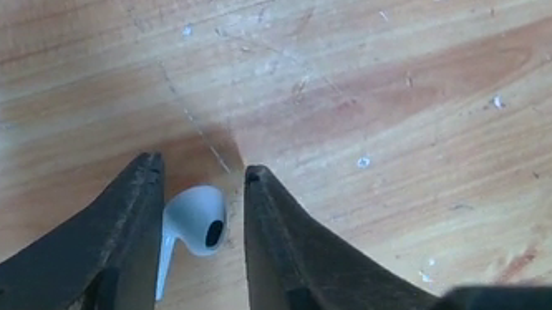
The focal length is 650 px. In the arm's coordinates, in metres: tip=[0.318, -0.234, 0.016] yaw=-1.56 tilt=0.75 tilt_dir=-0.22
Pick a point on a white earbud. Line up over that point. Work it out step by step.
White earbud: at (196, 214)
Spot straight below the gripper: (193, 170)
Offset right in the picture ≈ 0.000 m
Offset up in the picture ≈ -0.009 m
Picture right, in the arm's axes = (cos(yaw), sin(yaw)) = (cos(-1.56), sin(-1.56)) = (0.011, -1.000)
Picture up, in the arm's axes = (-sin(yaw), cos(yaw)) = (1.000, 0.011)
Move = offset right × picture right + offset up × picture up = 0.000 × (0.011, -1.000) + (-0.009) × (1.000, 0.011) = (-0.009, 0.000) m
Goal = tip + move = (0.318, -0.234) + (-0.009, 0.000) = (0.309, -0.234) m
Distance to move = √((-0.009)² + 0.000²) = 0.009 m
Already lined up (within 0.02 m)? 0.009 < 0.02, so yes
